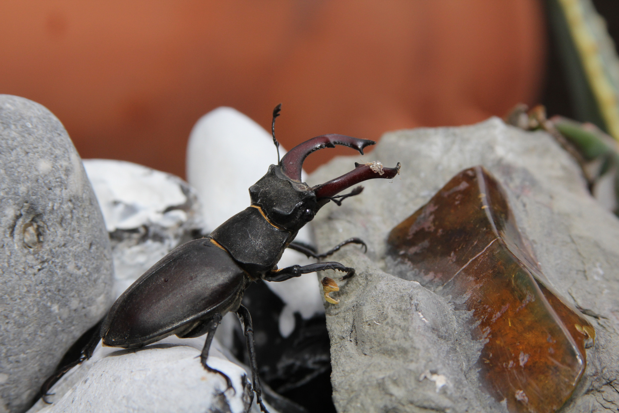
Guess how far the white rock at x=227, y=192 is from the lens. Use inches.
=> 3.6 inches
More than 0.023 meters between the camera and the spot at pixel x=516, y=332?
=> yes
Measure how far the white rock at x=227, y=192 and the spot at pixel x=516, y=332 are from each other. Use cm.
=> 5.5 centimeters
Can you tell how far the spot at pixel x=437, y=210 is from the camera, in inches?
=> 2.9 inches
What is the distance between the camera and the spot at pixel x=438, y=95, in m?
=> 0.130 meters
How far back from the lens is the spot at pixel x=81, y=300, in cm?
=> 6.7 centimeters
